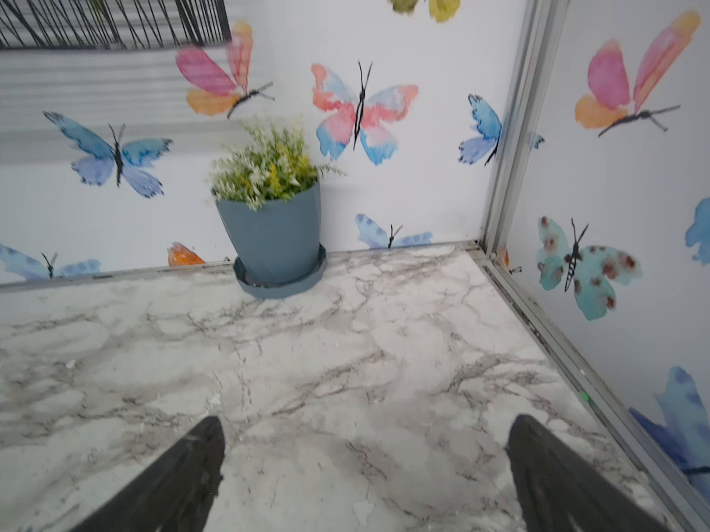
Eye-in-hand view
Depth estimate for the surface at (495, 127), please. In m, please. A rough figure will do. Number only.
0.44
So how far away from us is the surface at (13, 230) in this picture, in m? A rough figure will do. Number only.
0.44
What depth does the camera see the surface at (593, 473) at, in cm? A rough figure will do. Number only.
7
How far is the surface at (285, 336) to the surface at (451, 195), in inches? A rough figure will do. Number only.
13
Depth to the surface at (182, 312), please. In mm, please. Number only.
386
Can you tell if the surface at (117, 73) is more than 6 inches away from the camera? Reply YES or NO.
YES
